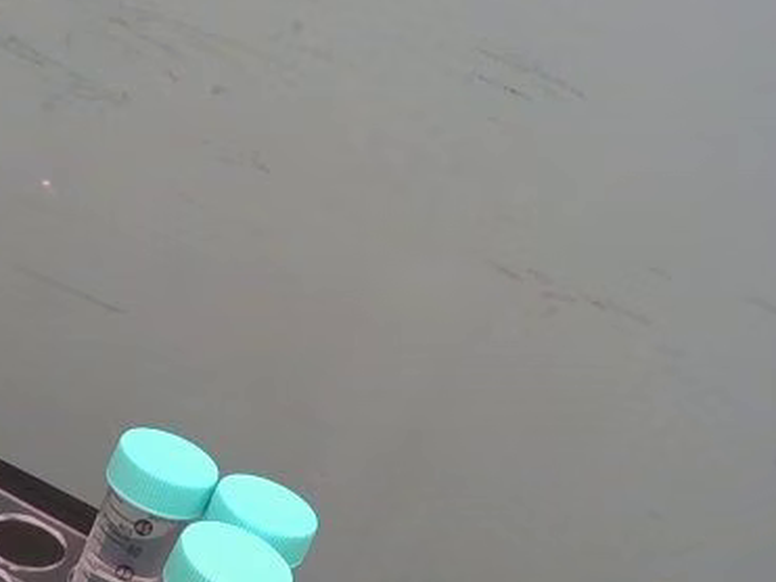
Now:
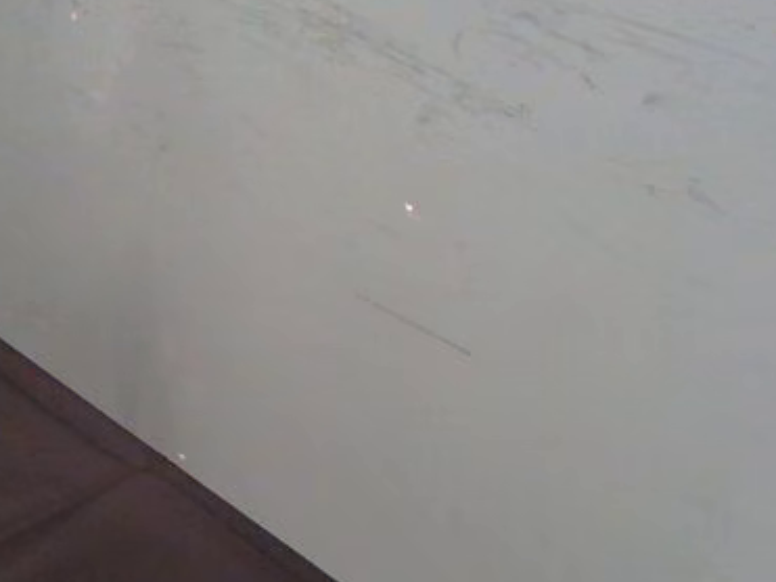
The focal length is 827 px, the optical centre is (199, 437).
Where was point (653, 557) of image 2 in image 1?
[267, 461]
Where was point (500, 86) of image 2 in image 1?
[106, 78]
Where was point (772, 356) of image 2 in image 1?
[323, 287]
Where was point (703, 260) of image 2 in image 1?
[268, 215]
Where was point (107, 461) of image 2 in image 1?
out of view
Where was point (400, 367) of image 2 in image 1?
[53, 324]
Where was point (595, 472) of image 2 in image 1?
[216, 396]
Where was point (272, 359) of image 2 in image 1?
out of view
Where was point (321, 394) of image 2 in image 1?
out of view
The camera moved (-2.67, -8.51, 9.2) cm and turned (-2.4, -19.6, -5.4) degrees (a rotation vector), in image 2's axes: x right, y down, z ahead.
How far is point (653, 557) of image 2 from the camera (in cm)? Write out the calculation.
Same point in image 1: (267, 461)
Lens distortion: small
With the camera's turn undone = (267, 461) rotated by (2.4, 19.6, 5.4) degrees = (571, 448)
Disparity in y = 448 - 557 = -109 px
Pixels from centre = 448 - 437 = 11 px
Depth = (focal length * move down - pixels from centre * move ahead) / disparity = (827 * (-8.51) - 11 * 9.2) / (-109) = (-7037.77 - 101.2) / (-109) = -7138.97 / (-109) = 65.5 cm
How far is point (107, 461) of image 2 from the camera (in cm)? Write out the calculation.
Same point in image 1: out of view, so can't triangulate
Depth ~ 40.5 cm
